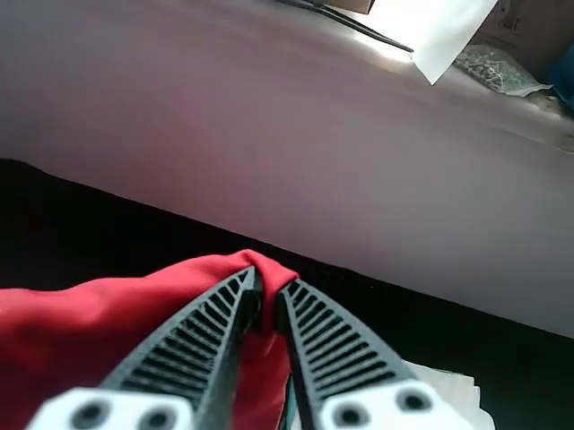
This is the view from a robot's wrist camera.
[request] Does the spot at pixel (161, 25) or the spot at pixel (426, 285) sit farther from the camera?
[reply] the spot at pixel (426, 285)
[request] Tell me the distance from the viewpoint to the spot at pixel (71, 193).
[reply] 20.4 in
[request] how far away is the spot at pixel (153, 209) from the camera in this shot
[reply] 20.9 in
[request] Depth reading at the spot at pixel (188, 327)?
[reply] 4.1 in
